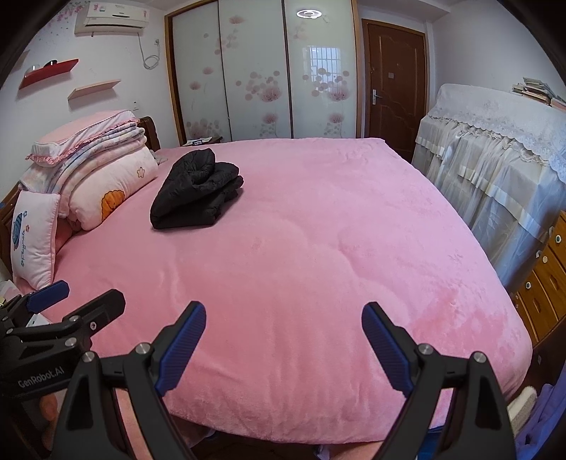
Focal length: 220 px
Relative to the camera, pixel (385,167) sits at a depth of 931 mm.
From where the picture was taken, pixel (215,177) is about 622 mm away.
Of the two, pixel (202,242) and pixel (160,371), the farther is pixel (202,242).
The distance from the camera to pixel (155,127) is 1774 mm.
From the lens, pixel (122,333) is about 342 mm away.
